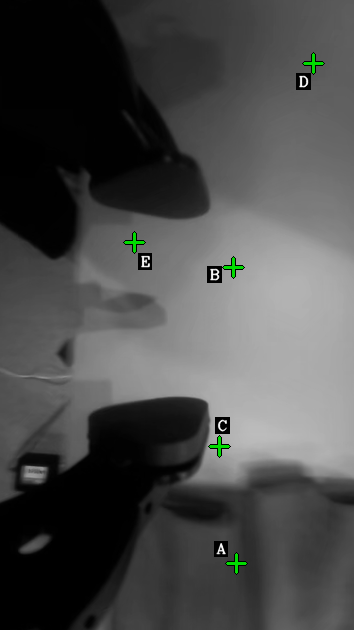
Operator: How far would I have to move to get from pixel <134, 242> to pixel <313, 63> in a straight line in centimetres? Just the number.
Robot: 20.1
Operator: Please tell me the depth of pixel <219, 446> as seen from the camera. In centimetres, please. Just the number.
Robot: 19.8
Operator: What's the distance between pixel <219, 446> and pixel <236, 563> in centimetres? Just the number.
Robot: 7.9
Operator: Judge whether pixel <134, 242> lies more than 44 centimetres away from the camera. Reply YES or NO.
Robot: NO
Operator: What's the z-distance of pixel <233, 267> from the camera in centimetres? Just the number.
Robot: 20.8
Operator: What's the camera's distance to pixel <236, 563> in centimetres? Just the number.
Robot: 19.1
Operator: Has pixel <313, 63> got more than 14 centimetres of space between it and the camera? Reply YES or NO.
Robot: YES
